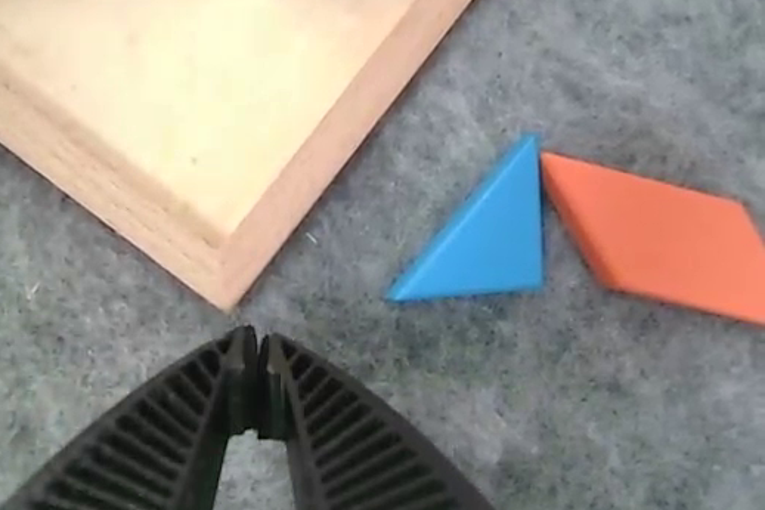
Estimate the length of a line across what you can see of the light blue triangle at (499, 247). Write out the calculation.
Physical size ≈ 2.4 cm
Endpoints: (456, 211), (540, 283)
Apparent size = √((540 - 456)² + (283 - 211)²) = 111 px
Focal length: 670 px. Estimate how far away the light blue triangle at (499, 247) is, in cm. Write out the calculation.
Depth = focal length · physical size / apparent size = 670 · 2.4 / 111 = 14.5 cm
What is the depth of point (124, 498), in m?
0.09
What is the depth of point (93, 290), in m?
0.15
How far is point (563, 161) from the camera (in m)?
0.15
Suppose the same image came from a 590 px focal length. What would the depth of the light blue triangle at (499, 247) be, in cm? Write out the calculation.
Depth = focal length · physical size / apparent size = 590 · 2.4 / 111 = 12.8 cm
